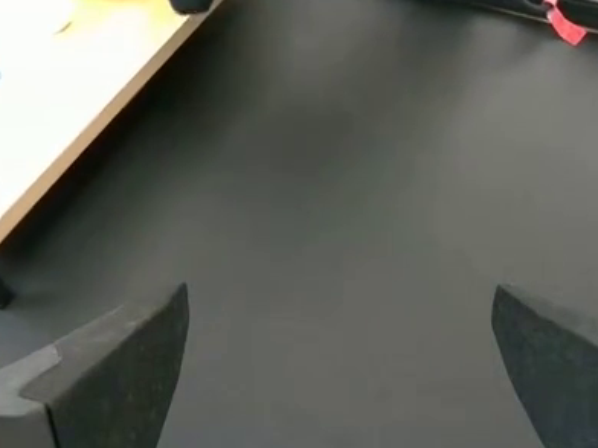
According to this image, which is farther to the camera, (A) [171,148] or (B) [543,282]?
(A) [171,148]

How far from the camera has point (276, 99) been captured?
1.176ft

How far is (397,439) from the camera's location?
224mm

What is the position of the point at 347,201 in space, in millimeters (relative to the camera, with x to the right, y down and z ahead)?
(29, -14, 304)

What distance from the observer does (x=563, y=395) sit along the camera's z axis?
3.28 inches

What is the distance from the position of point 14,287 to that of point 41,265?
1.7 cm

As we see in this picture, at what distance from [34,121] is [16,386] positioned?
0.25 metres

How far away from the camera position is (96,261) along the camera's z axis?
275 mm

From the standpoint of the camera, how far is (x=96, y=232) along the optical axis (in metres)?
0.29

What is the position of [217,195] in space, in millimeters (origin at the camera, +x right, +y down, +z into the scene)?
(-50, -17, 305)

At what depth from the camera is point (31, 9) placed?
0.31m

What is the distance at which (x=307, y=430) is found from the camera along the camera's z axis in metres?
0.23

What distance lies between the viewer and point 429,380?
24.1 centimetres

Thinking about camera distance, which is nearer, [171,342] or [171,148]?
[171,342]

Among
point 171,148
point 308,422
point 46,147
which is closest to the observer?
point 308,422

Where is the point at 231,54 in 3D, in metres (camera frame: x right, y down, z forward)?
(-0.054, -0.135, 0.389)

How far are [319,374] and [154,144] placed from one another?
187mm

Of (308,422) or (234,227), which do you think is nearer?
(308,422)

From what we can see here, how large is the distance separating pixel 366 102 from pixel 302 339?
188 millimetres

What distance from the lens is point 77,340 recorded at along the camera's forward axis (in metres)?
0.08

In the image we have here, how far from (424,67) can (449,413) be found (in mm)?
263

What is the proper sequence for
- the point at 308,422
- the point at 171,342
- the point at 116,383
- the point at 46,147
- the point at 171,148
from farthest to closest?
the point at 171,148, the point at 46,147, the point at 308,422, the point at 171,342, the point at 116,383

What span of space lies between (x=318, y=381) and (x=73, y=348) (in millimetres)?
181
